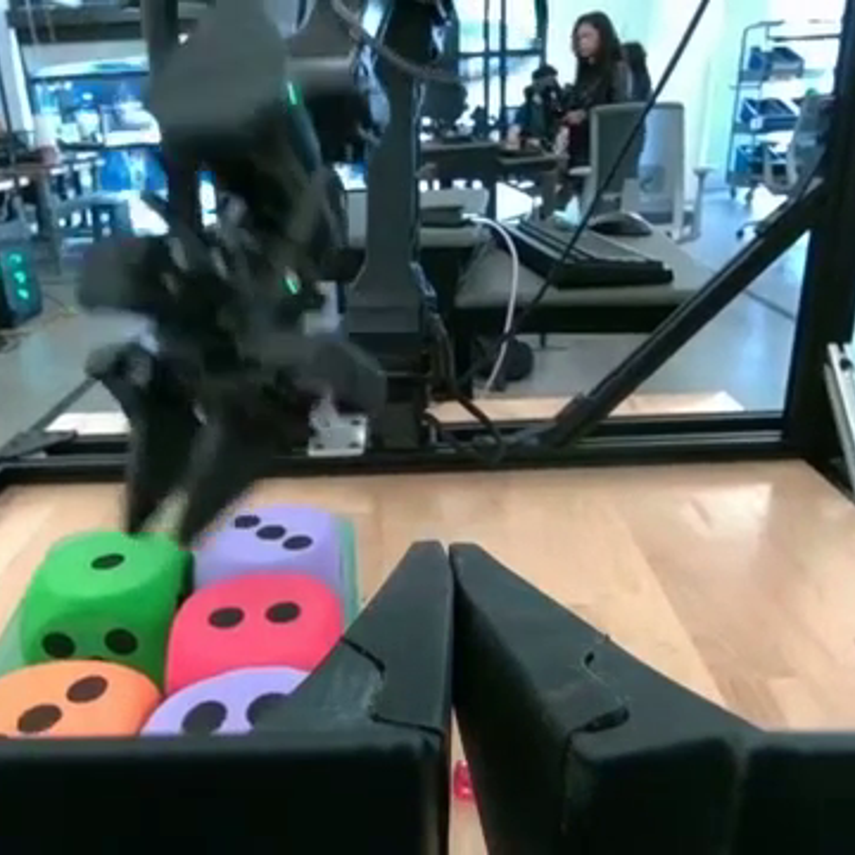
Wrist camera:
If the picture were rotated 90 degrees to the right, would the green die near (112, 578) sit below or above the big dice near (281, 537)?

above

If the green die near (112, 578) shifted slightly right in the frame, would the horizontal distance between the green die near (112, 578) and the big dice near (281, 537) shrink?

yes

